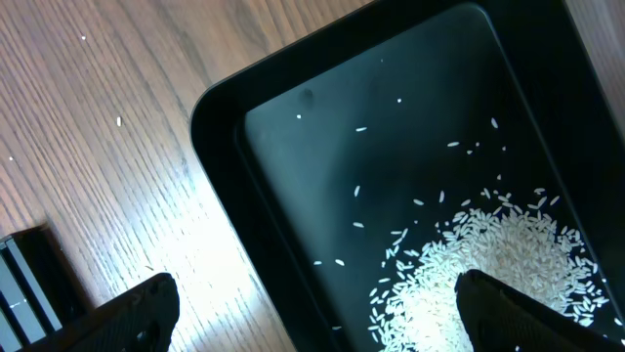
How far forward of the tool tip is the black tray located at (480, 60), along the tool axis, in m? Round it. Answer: 0.12 m
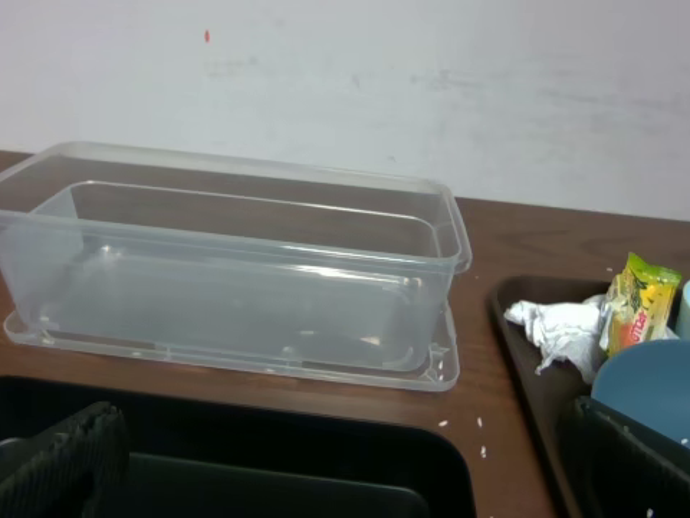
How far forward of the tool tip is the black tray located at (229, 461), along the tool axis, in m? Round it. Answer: 0.11 m
